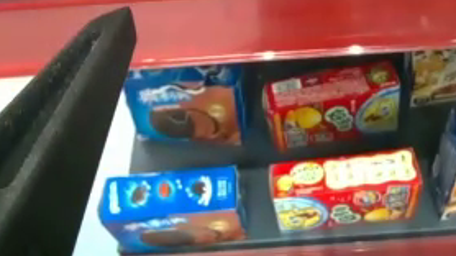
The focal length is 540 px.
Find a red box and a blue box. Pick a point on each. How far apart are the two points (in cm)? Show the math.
Red box: at (350, 189), depth ≈ 55.1 cm
Blue box: at (171, 210), depth ≈ 54.0 cm
Difference across the image ≈ 18.2 cm
Depth difference = 55.1 - 54.0 = 1.1 cm
Total distance = √(difference across the image² + depth difference²) = √(18.2² + 1.1²) = 18.2 cm
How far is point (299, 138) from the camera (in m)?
0.662
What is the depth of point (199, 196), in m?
0.546
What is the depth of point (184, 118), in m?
0.658
